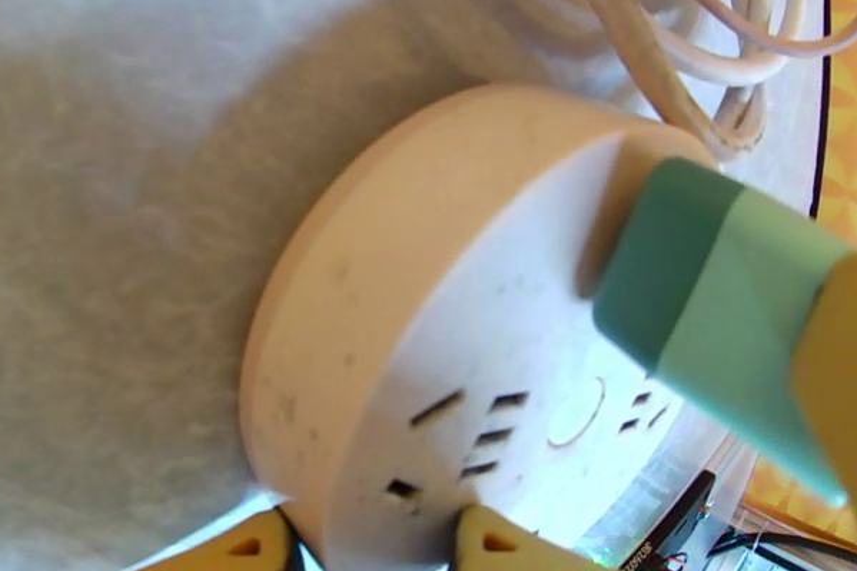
Which side of the jaws is the plug at (x=713, y=308) on in the picture, left or right?

right

The socket at (x=441, y=344) doesn't move. Which way, right or left, does the plug at (x=713, y=308) need to travel in the image to reach it?

left

